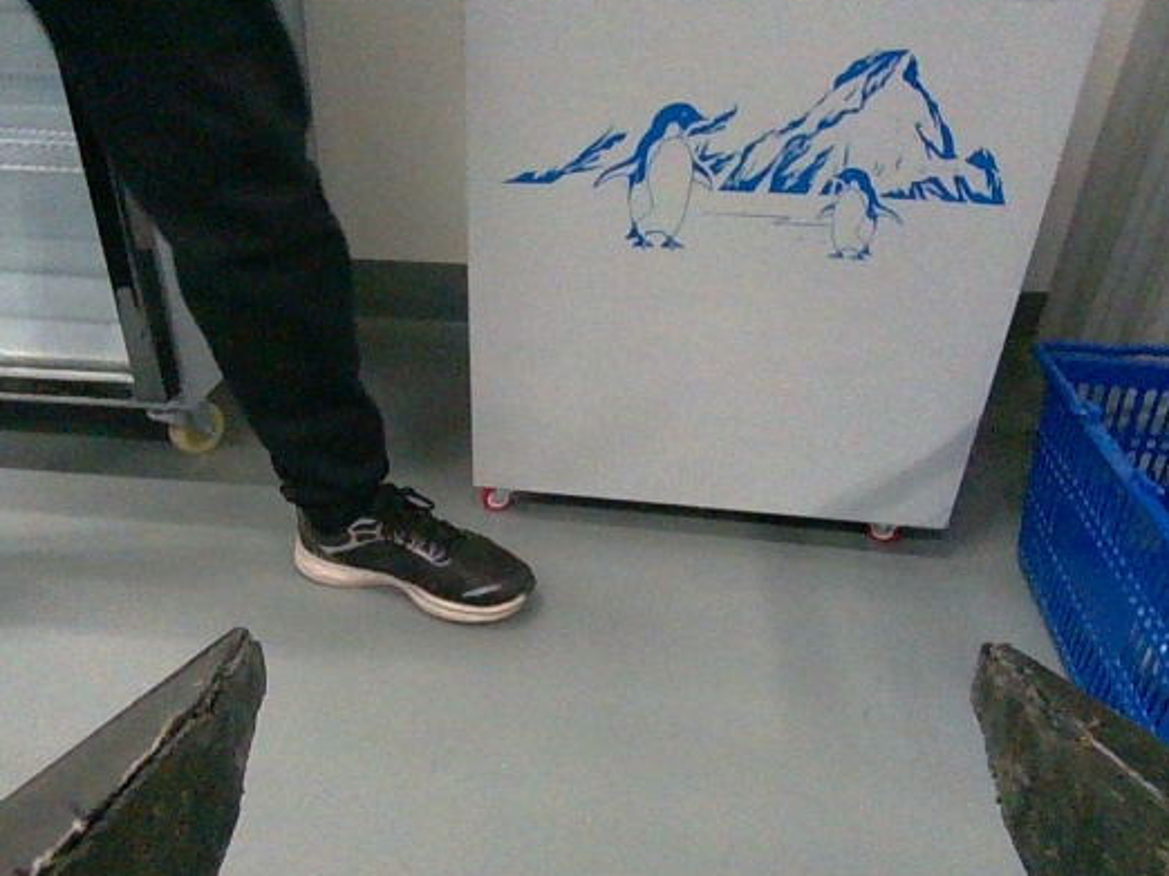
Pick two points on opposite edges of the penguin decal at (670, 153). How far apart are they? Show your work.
True span ≈ 12.4 cm
Opposite edges: (627, 234), (695, 108)
Span in pixels = √((695 - 627)² + (234 - 108)²) = 143 px
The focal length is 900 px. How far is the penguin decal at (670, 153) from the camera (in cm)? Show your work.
Distance = focal length · true span / span in pixels = 900 · 12.4 / 143 = 78.0 cm
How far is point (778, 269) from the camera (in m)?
0.837
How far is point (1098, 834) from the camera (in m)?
0.080
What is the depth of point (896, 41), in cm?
72.7
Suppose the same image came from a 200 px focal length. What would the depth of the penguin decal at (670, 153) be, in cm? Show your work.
Distance = focal length · true span / span in pixels = 200 · 12.4 / 143 = 17.3 cm
